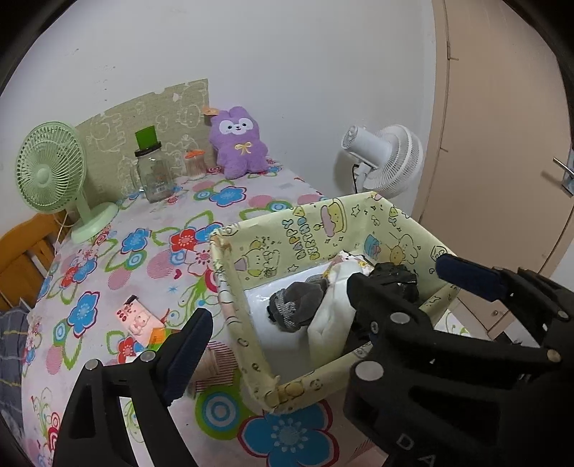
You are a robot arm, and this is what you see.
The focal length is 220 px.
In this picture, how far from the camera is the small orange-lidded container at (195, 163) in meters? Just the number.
0.516
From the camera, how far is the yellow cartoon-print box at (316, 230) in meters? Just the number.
0.239
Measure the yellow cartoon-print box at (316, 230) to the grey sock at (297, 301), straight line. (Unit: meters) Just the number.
0.086
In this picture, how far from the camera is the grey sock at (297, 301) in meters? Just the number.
0.190
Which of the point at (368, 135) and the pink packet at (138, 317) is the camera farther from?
point at (368, 135)
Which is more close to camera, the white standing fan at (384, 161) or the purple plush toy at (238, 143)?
purple plush toy
